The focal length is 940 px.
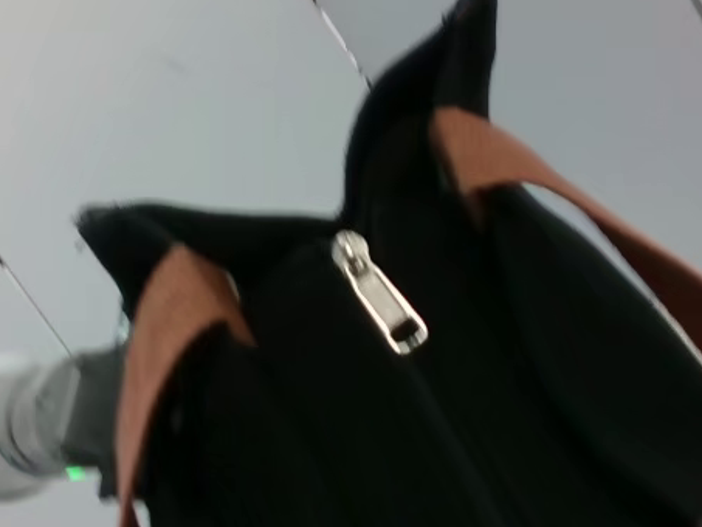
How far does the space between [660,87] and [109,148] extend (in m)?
0.479

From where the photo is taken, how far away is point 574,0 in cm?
72.2

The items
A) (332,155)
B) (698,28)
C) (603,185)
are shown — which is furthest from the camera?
(332,155)

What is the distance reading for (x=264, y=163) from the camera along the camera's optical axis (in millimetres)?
925

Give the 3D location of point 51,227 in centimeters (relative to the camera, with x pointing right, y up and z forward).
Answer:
(-26.8, 3.3, 83.5)

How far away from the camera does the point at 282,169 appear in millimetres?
932

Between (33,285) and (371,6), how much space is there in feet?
1.327

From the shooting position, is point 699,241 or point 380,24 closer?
point 699,241

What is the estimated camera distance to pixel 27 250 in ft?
2.703

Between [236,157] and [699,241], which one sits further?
[236,157]

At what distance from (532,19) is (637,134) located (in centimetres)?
12.4

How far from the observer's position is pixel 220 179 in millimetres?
906

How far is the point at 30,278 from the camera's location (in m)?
0.822

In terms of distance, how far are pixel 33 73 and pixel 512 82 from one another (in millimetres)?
426

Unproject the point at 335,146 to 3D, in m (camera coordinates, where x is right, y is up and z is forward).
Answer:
(-0.016, 0.120, 0.958)

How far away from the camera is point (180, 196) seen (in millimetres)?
887

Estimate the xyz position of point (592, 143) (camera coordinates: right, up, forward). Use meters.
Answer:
(0.198, 0.099, 0.783)

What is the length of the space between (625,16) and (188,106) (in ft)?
1.349

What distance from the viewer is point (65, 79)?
85.6 cm

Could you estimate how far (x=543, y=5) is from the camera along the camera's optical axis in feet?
2.444

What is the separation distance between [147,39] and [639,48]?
45.0cm

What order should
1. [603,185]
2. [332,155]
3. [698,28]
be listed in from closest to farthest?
[698,28]
[603,185]
[332,155]

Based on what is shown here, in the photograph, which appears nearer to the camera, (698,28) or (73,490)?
(698,28)
